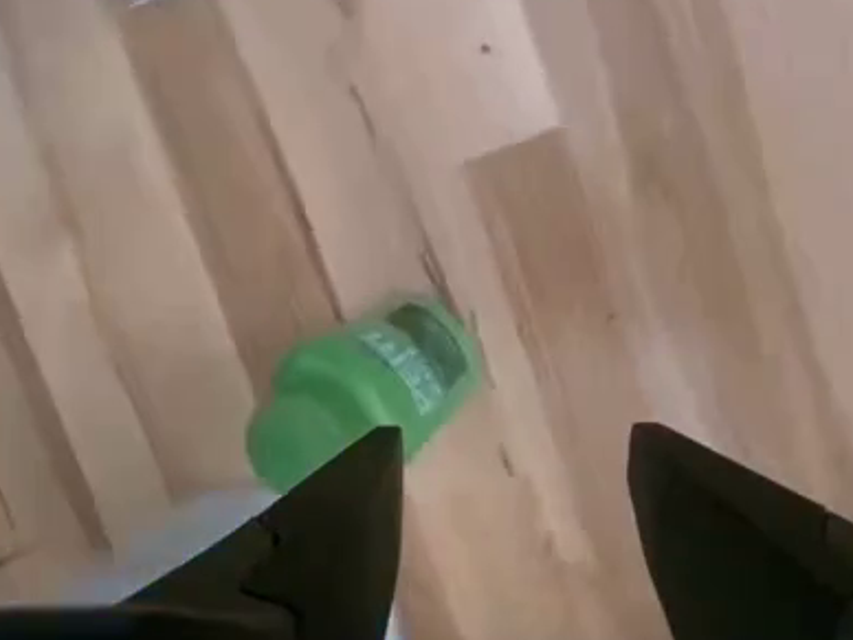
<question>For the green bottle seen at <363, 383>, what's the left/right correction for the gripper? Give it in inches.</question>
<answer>1.2 to the left</answer>
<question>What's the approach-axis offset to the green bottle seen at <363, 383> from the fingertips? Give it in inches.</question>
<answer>1.6</answer>
